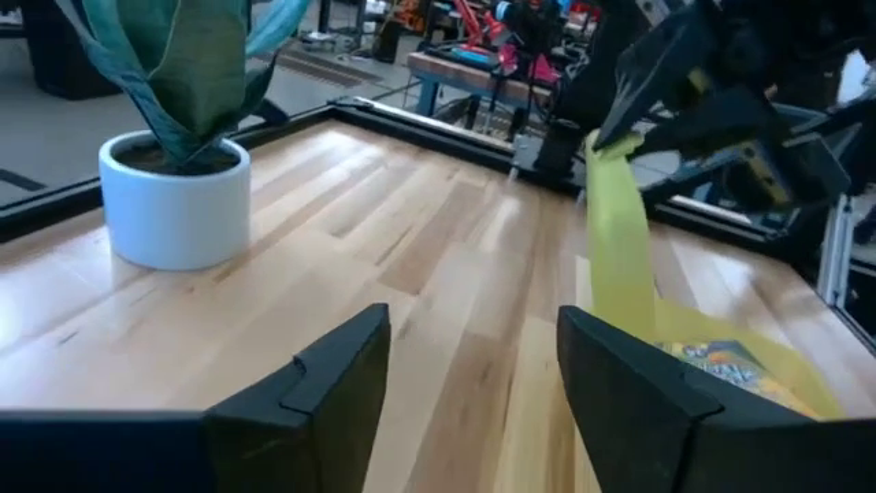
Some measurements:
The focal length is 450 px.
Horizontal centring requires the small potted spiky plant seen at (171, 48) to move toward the right.
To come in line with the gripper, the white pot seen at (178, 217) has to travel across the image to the right.
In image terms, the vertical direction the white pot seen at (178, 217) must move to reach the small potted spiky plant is up.
